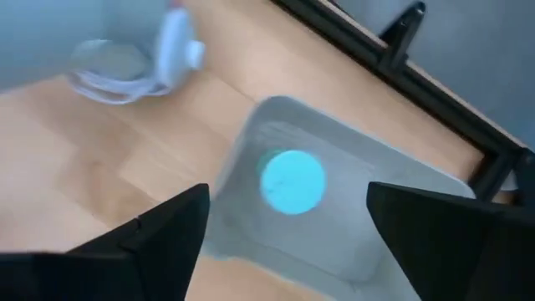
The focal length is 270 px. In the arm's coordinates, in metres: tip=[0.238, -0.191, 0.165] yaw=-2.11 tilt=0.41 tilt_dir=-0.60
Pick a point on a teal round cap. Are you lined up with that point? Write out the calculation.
Teal round cap: pixel (292, 181)
Where the gripper would land: (279, 182)
Error right in the image ≈ 0.009 m
Error up in the image ≈ 0.001 m
Image right, in the arm's axes = (cos(yaw), sin(yaw)) = (cos(-2.11), sin(-2.11)) = (-0.513, -0.858)
Image up, in the arm's axes = (-sin(yaw), cos(yaw)) = (0.858, -0.513)
Move = error right · image right + error up · image up = 0.009 · (-0.513, -0.858) + 0.001 · (0.858, -0.513) = (-0.004, -0.008) m
New position = tip + move = (0.238, -0.191) + (-0.004, -0.008) = (0.234, -0.199) m
Distance to move = √((-0.004)² + (-0.008)²) = 0.009 m
Lined up (within 0.02 m)? 0.009 < 0.02, so yes
